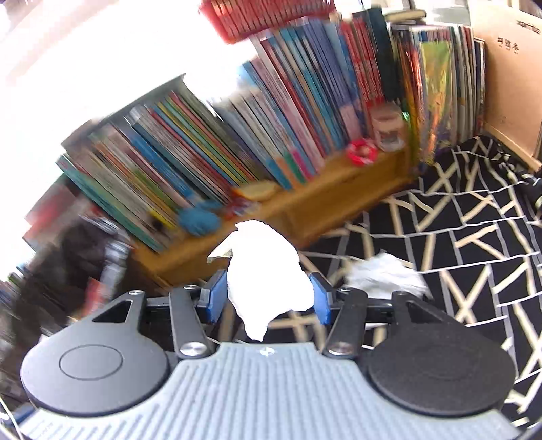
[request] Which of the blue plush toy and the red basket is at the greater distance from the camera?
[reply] the blue plush toy
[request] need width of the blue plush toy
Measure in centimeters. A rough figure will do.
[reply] roughly 6 centimeters
